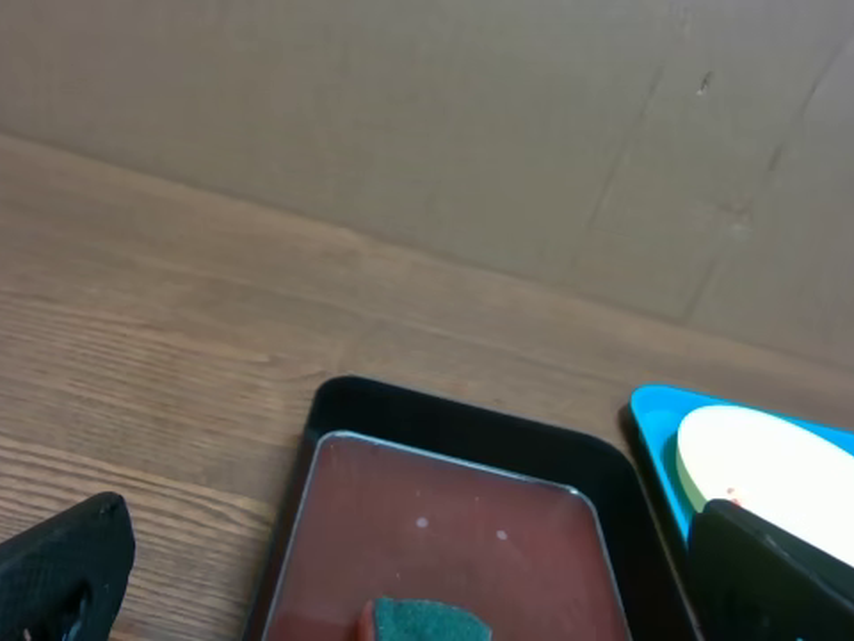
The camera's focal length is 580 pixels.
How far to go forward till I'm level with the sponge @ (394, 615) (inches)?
3 inches
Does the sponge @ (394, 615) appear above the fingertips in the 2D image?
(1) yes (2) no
2
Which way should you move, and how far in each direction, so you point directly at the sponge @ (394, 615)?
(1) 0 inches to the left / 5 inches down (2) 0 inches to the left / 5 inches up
1
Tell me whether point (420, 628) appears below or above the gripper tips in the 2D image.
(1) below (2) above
1
